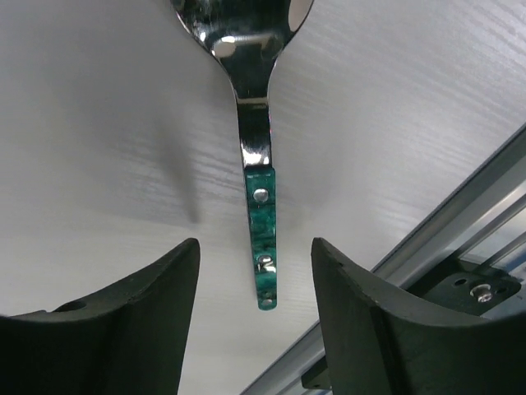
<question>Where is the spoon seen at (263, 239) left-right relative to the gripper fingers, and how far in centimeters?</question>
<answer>right: 0.4</answer>
